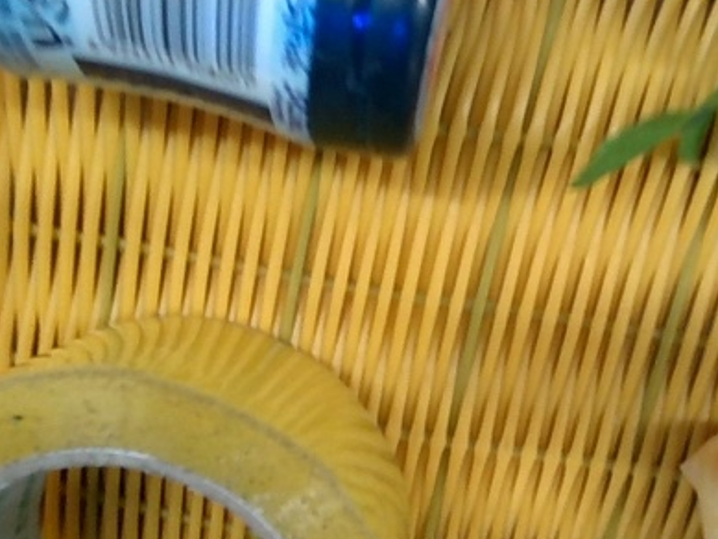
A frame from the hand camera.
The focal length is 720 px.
Is a tape roll visible? Reply YES or NO. YES
